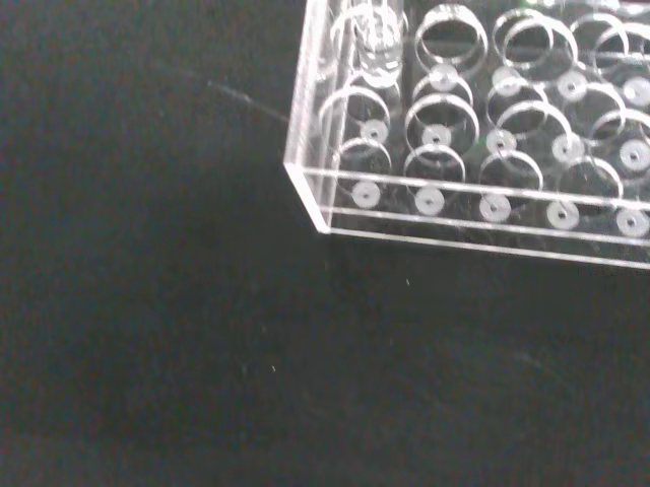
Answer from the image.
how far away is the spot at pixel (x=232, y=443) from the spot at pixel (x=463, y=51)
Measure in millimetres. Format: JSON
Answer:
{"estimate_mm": 175}
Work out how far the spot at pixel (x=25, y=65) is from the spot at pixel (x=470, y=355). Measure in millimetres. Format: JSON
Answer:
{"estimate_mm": 224}
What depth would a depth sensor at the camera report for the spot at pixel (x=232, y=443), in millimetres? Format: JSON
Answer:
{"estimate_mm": 229}
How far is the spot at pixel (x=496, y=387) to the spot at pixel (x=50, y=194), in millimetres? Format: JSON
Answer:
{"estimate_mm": 193}
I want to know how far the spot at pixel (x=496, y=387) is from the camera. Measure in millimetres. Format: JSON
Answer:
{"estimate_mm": 223}
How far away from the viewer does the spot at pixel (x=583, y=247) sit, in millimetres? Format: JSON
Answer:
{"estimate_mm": 228}
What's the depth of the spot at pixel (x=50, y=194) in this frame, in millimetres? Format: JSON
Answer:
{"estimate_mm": 259}
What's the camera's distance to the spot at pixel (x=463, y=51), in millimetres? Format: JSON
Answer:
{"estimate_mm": 247}
